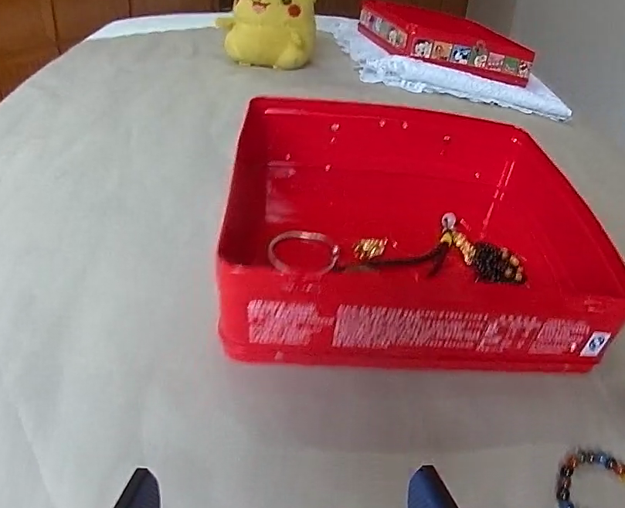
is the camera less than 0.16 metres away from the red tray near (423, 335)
Nope.
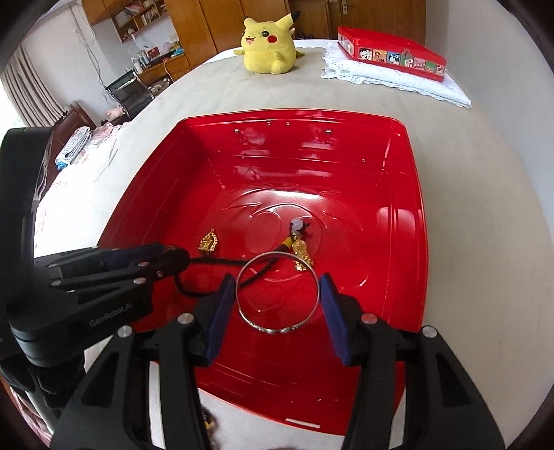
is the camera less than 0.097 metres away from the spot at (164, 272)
Nope.
